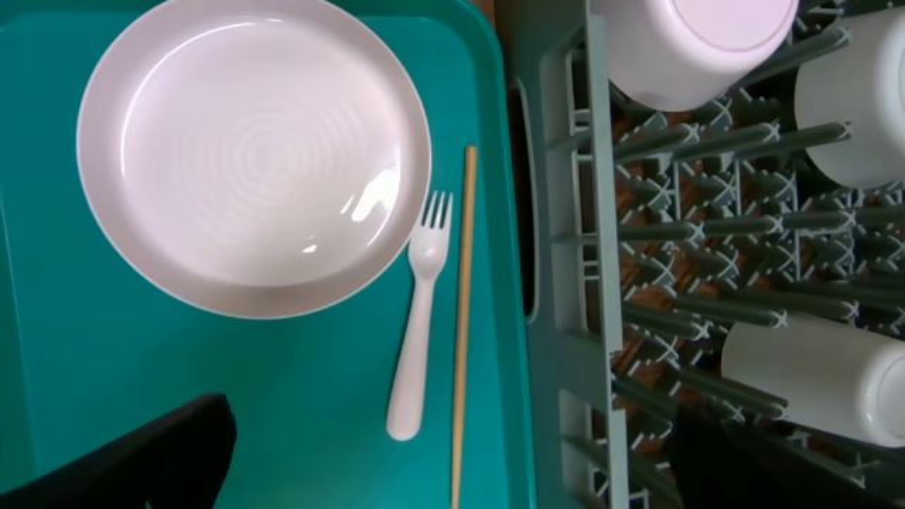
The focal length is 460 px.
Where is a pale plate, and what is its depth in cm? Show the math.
Position in the image: (252, 143)
Opposite edges: (78, 159), (430, 159)
Span in the image = 430 - 78 = 352 px
True span ≈ 18.6 cm
Depth = focal length × true span / span in the image = 460 × 18.6 / 352 = 24.3 cm
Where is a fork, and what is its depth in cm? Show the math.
Position in the image: (429, 245)
Opposite edges: (398, 440), (436, 193)
Span in the image = √((436 - 398)² + (440 - 193)²) = 250 px
True span ≈ 15.9 cm
Depth = focal length × true span / span in the image = 460 × 15.9 / 250 = 29.3 cm
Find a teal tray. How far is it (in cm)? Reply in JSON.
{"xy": [115, 352], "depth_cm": 26.0}
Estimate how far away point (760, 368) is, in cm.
28.8
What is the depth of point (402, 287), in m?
0.295
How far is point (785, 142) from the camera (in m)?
0.296
